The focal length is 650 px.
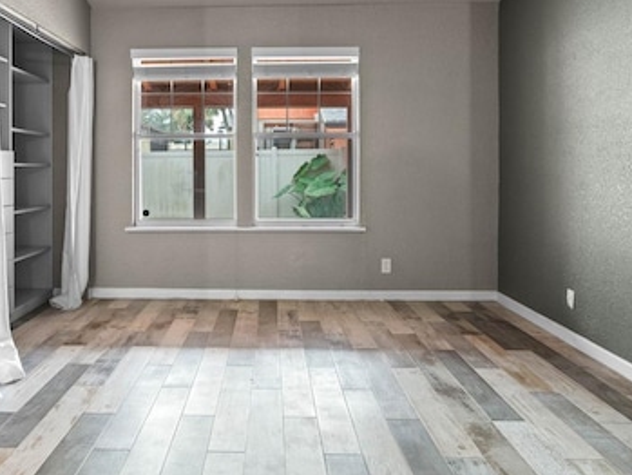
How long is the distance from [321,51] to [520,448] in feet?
12.9

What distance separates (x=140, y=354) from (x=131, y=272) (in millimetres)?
1918

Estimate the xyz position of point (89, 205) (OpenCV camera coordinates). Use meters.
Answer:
(-1.96, -0.27, 5.47)

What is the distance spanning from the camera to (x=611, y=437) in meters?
2.95

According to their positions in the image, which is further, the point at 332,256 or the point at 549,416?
the point at 332,256

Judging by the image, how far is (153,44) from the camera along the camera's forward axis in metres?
5.66

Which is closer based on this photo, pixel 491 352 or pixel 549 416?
pixel 549 416

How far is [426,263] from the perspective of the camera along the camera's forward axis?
5.99 metres

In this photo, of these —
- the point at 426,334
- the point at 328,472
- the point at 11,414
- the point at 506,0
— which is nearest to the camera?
the point at 328,472

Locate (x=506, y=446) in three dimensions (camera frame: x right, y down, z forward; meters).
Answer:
(0.75, 0.83, 2.81)

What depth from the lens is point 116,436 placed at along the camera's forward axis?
277cm

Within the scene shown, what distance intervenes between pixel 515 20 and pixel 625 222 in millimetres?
2324

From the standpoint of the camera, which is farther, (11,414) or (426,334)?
(426,334)

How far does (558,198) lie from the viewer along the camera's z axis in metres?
4.74

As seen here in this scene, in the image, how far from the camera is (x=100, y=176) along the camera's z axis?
572cm

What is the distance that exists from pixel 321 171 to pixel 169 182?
4.60ft

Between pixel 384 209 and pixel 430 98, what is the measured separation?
41.7 inches

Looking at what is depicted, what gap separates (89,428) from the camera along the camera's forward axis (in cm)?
284

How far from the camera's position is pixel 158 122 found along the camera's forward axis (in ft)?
19.1

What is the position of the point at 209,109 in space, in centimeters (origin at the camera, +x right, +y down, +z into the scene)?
(-98, -117, 583)

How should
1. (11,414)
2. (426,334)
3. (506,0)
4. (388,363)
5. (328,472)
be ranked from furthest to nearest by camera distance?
(506,0) → (426,334) → (388,363) → (11,414) → (328,472)

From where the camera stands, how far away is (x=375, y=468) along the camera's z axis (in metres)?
2.56

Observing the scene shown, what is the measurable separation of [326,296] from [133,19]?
304 cm
